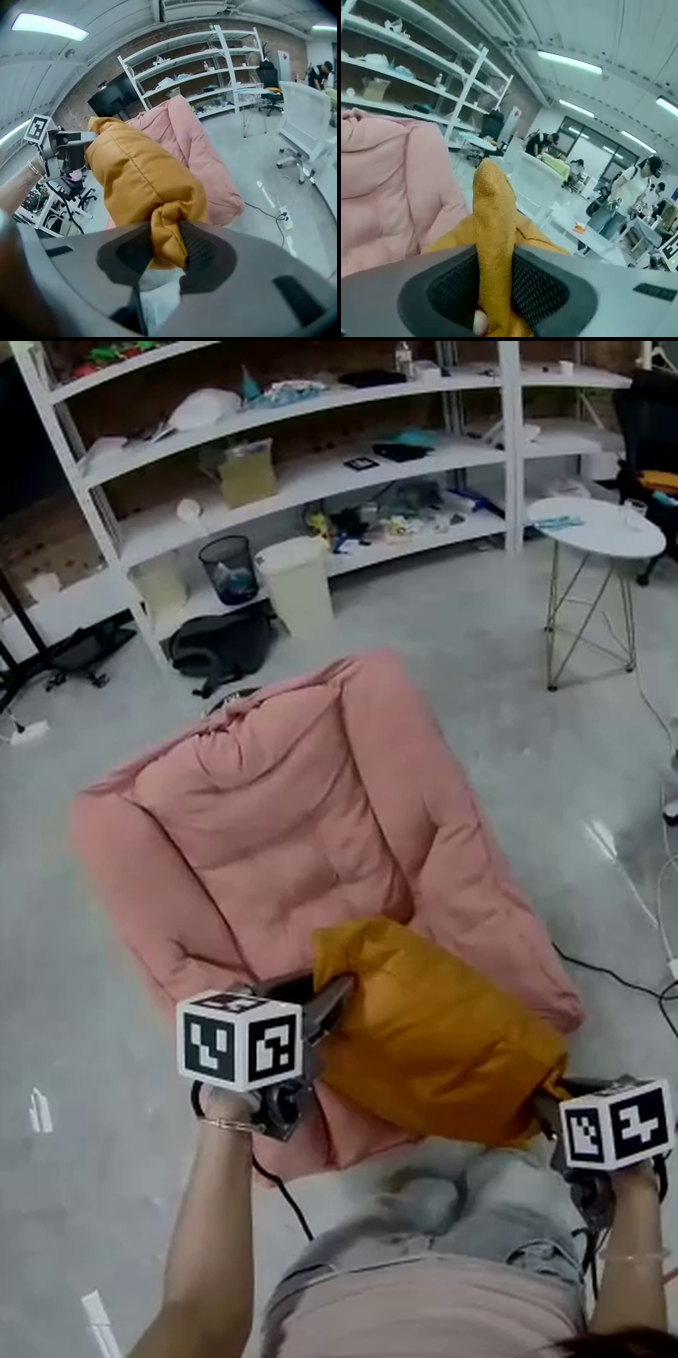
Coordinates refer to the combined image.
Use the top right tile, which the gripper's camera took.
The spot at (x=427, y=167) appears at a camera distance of 47 centimetres.
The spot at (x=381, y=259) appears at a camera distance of 32 centimetres.
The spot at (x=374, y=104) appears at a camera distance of 127 centimetres.
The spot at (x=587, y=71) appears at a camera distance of 285 centimetres.
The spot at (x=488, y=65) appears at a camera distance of 241 centimetres.
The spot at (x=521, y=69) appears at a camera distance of 362 centimetres.
